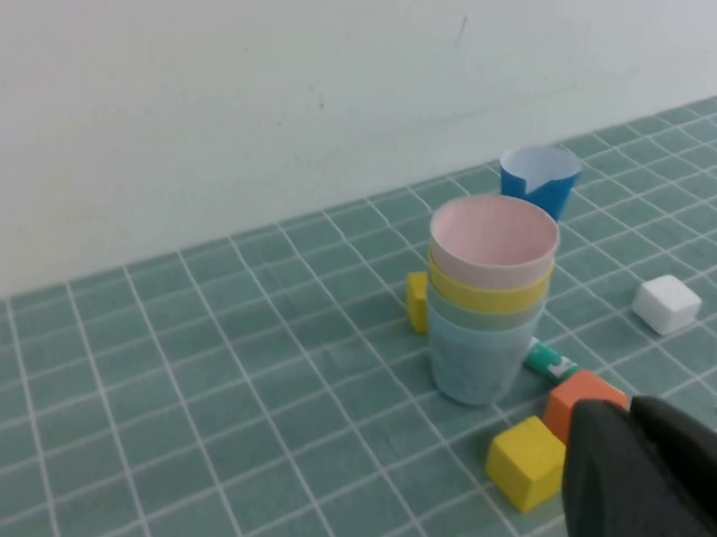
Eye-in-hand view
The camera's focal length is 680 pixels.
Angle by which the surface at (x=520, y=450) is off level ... 2 deg
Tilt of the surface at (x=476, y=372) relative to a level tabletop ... 80 deg
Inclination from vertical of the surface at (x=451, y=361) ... 9 deg
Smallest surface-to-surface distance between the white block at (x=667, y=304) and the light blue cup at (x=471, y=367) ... 138 millimetres
